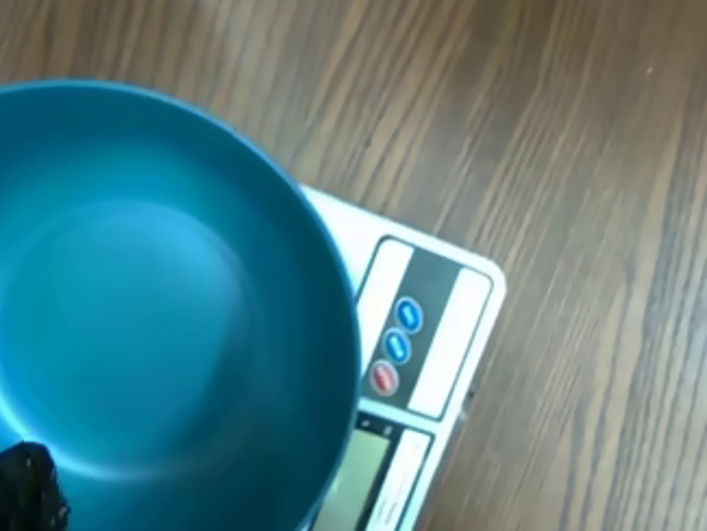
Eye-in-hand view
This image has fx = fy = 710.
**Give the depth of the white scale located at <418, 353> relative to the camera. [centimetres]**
30.6 cm

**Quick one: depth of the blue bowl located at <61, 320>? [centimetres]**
27.6 cm

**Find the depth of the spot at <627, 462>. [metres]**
0.333 m

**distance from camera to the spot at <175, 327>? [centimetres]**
27.9 cm

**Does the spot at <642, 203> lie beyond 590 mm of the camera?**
No

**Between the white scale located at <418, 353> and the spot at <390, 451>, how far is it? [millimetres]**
44 mm

